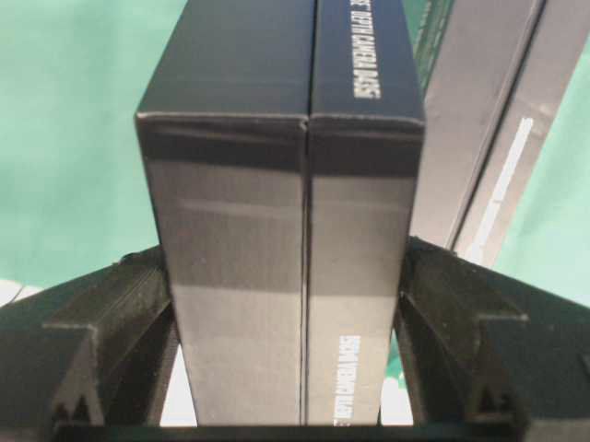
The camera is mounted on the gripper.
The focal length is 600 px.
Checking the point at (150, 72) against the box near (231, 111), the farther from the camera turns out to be the point at (150, 72).
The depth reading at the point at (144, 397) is 123 mm.
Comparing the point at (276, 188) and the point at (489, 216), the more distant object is the point at (489, 216).
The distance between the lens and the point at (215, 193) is 102 mm.
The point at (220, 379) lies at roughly 137 mm from the camera.
